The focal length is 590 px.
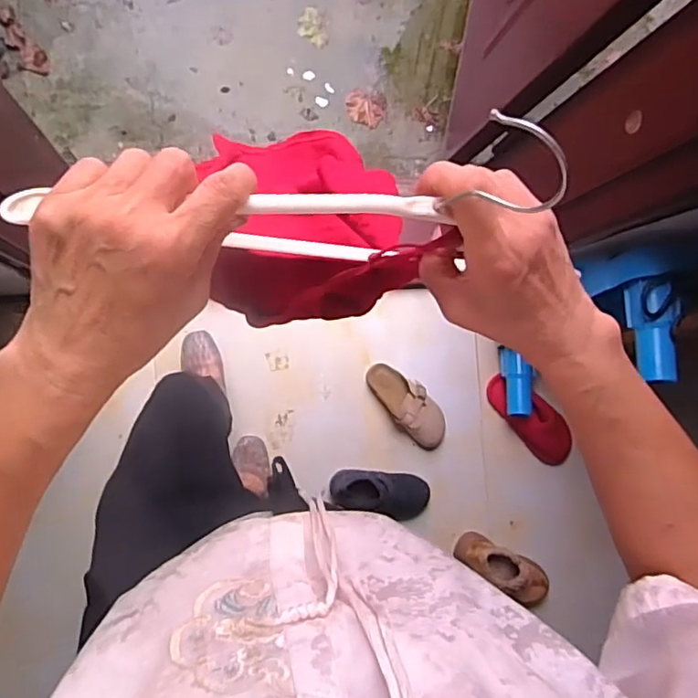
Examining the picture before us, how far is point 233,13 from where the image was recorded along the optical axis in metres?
1.307

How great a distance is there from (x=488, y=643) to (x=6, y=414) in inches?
10.35

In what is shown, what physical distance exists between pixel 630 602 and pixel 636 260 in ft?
2.369

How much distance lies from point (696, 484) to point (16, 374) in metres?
0.398

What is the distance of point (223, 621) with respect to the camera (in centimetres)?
32.5

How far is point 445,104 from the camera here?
4.530 ft

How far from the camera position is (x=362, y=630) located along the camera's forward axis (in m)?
0.307

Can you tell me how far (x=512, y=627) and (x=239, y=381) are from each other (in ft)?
3.496

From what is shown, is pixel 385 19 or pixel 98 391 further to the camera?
pixel 385 19

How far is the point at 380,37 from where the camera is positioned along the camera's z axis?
136.2 cm

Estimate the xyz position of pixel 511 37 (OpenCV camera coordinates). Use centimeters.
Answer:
(30.3, -58.3, 110.2)

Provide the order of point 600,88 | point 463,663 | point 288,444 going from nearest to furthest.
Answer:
point 463,663 < point 600,88 < point 288,444

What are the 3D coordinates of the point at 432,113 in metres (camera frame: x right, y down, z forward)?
(0.198, -0.557, 1.395)

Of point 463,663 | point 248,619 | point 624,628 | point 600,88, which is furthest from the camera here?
point 600,88

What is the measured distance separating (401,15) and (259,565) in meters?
1.360

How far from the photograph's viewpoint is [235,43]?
51.66 inches

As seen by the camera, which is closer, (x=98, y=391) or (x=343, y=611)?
(x=98, y=391)

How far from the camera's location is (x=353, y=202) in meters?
0.315

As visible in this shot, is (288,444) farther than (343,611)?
Yes

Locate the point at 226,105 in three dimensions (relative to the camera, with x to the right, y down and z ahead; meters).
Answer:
(-0.274, -0.543, 1.314)

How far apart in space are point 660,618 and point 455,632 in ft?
0.438

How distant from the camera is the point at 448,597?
34.0cm

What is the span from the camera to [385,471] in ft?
4.494
